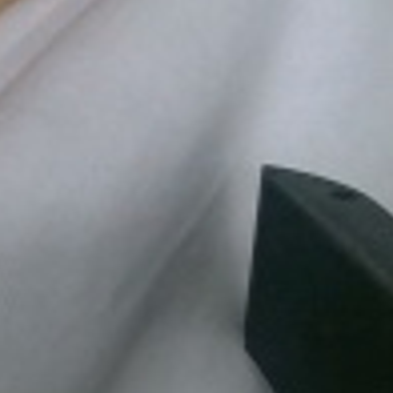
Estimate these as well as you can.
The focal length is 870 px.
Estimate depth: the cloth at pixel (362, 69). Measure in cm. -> 13.3
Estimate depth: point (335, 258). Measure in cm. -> 8.6
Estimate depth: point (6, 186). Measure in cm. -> 9.4
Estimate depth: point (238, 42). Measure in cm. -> 12.4
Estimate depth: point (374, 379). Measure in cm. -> 7.9
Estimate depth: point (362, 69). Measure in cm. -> 13.3
